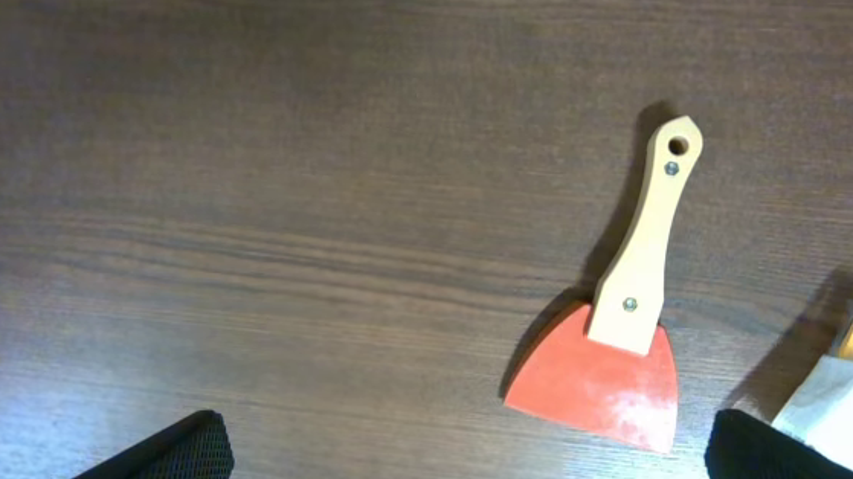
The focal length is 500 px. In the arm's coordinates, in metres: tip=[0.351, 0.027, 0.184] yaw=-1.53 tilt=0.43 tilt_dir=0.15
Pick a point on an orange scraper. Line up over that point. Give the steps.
Orange scraper: at (595, 385)
Going straight down, the gripper lands at: (479, 316)
Error right in the image ≈ 0.066 m
Error up in the image ≈ -0.037 m
Image right, in the arm's axes = (cos(yaw), sin(yaw)) = (cos(-1.53), sin(-1.53)) = (0.041, -0.999)
Image up, in the arm's axes = (-sin(yaw), cos(yaw)) = (0.999, 0.041)
Move = error right * image right + error up * image up = 0.066 * (0.041, -0.999) + (-0.037) * (0.999, 0.041) = (-0.034, -0.067) m
New position = tip + move = (0.351, 0.027) + (-0.034, -0.067) = (0.317, -0.040) m
Distance to move = sqrt((-0.034)^2 + (-0.067)^2) = 0.075 m
Lined up already (within 0.02 m)? 0.075 >= 0.02, so no
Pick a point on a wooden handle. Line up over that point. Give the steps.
Wooden handle: at (629, 296)
Going straight down, the gripper lands at: (479, 316)
Error right in the image ≈ 0.082 m
Error up in the image ≈ 0.014 m
Image right, in the arm's axes = (cos(yaw), sin(yaw)) = (cos(-1.53), sin(-1.53)) = (0.041, -0.999)
Image up, in the arm's axes = (-sin(yaw), cos(yaw)) = (0.999, 0.041)
Move = error right * image right + error up * image up = 0.082 * (0.041, -0.999) + 0.014 * (0.999, 0.041) = (0.017, -0.081) m
New position = tip + move = (0.351, 0.027) + (0.017, -0.081) = (0.368, -0.054) m
Distance to move = sqrt(0.017^2 + (-0.081)^2) = 0.083 m
Lined up already (within 0.02 m)? 0.083 >= 0.02, so no
